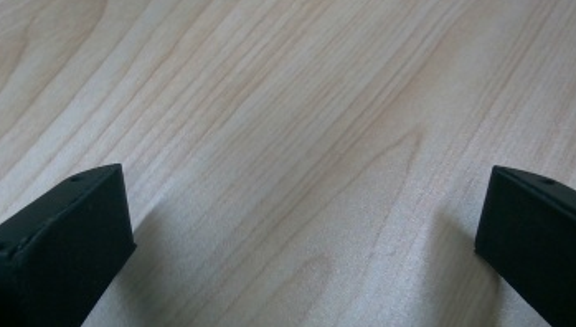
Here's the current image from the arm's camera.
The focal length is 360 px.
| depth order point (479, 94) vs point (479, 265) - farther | Point (479, 94). |
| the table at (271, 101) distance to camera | 115mm. |
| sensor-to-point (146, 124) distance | 110mm. |
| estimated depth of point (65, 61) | 120mm. |
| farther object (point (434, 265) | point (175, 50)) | Point (175, 50). |
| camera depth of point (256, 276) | 92mm. |
